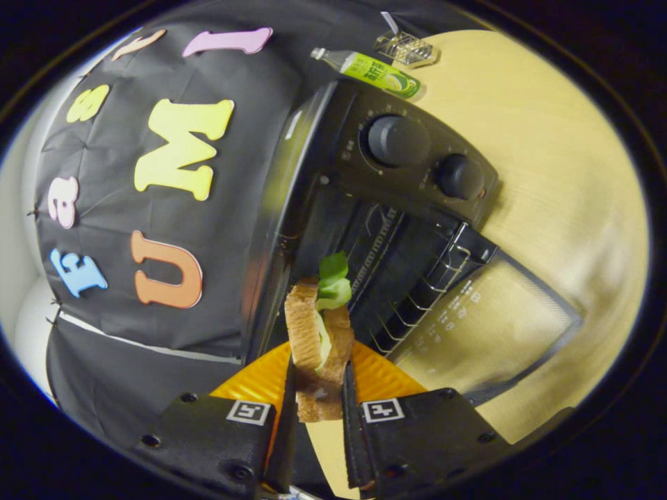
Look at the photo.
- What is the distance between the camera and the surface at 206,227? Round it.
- 63cm
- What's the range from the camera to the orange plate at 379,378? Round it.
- 9cm
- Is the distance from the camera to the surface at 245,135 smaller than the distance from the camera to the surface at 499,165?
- no
